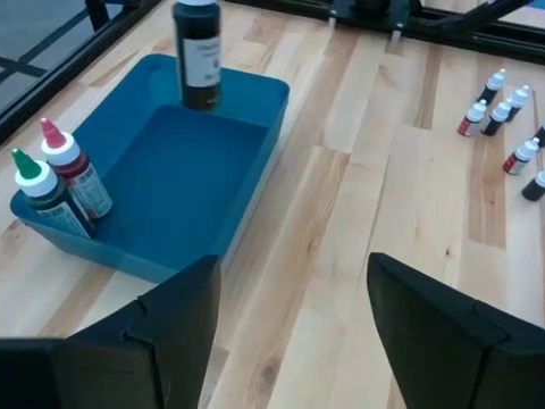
As for the point at 55,18 and the point at 479,253, the farther away is the point at 55,18.
The z-distance from the camera to the point at 385,198 is 41.0 cm.
The distance from the point at 385,198 to the point at 308,334 is 17.8 cm.
The distance separating the point at 479,253 and the point at 281,17 is roughly 49.3 cm.
